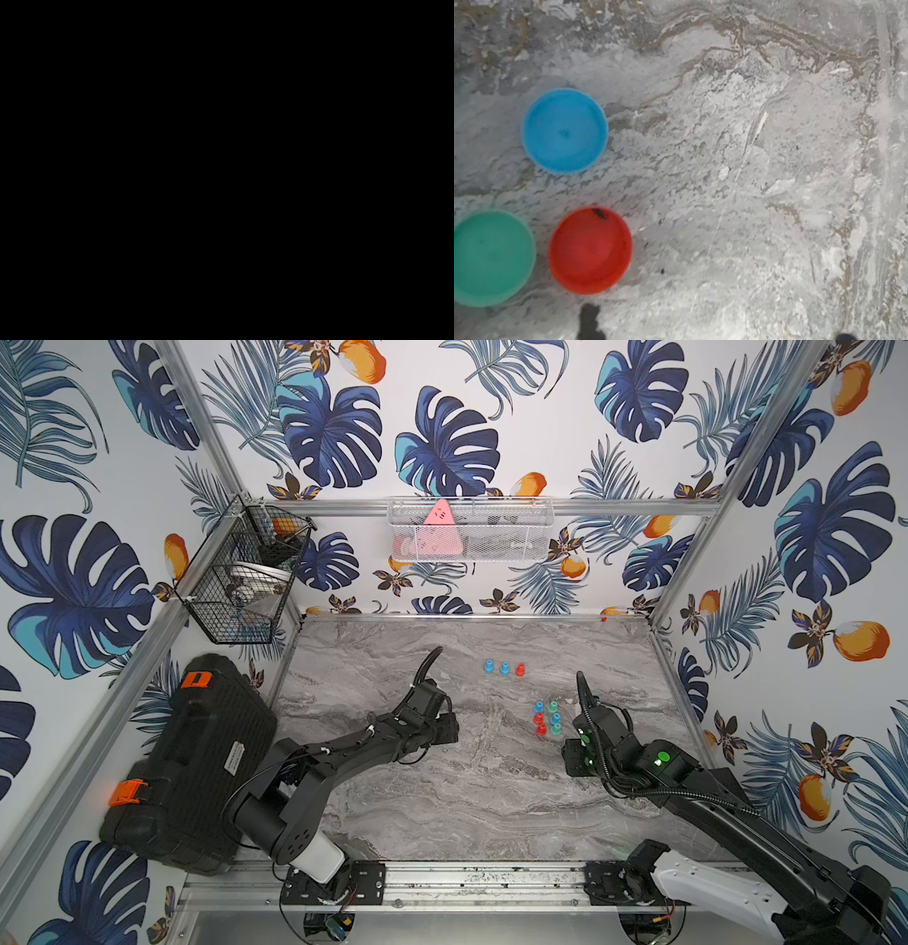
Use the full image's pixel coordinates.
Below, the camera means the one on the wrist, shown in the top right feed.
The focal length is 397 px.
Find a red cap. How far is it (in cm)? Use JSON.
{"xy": [590, 249], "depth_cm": 13.2}
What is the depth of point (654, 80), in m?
0.15
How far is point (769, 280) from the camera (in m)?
0.16
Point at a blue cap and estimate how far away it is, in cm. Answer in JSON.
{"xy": [564, 131], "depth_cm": 13.2}
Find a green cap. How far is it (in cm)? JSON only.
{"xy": [485, 258], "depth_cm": 12.1}
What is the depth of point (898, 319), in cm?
18.3
